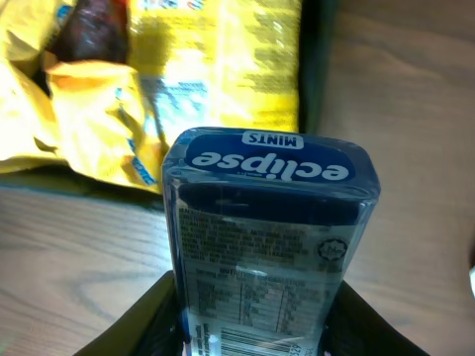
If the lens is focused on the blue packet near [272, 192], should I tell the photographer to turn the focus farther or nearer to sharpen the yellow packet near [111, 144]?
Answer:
Farther.
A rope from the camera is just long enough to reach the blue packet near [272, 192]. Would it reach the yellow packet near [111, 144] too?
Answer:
No.
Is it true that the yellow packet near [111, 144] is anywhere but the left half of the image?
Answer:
No.
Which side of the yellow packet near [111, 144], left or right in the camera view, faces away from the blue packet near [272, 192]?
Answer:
Left.
